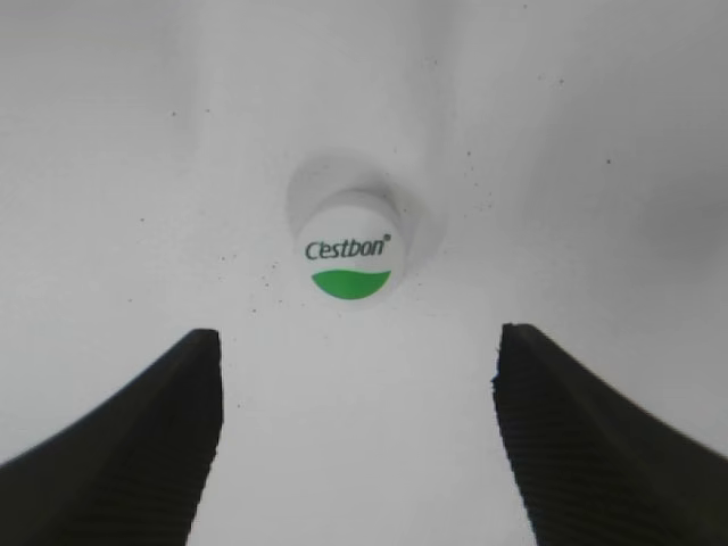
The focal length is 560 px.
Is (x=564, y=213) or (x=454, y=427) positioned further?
(x=454, y=427)

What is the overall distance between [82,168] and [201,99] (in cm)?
3.7

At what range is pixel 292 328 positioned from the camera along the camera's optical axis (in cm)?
15.2

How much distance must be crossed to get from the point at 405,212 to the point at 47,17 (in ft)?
0.316

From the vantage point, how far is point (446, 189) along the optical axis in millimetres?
136

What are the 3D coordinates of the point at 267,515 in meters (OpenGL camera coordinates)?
(-0.031, -0.082, -0.174)

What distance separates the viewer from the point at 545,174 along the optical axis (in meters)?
0.133

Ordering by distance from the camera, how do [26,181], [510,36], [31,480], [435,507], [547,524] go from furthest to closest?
[435,507], [26,181], [510,36], [547,524], [31,480]

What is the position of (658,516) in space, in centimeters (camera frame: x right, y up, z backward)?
(3.1, -2.8, -6.0)

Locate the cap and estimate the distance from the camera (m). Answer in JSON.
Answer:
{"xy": [349, 254], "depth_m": 0.132}

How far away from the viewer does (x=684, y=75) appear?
0.404ft

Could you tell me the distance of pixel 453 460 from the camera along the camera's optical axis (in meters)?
0.161

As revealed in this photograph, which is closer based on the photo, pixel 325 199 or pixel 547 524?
pixel 547 524

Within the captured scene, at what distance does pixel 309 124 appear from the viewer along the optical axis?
134 millimetres

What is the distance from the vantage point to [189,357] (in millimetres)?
101

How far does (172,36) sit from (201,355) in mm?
75

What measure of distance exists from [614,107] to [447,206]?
43 millimetres

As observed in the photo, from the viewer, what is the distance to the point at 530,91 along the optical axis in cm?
12.7
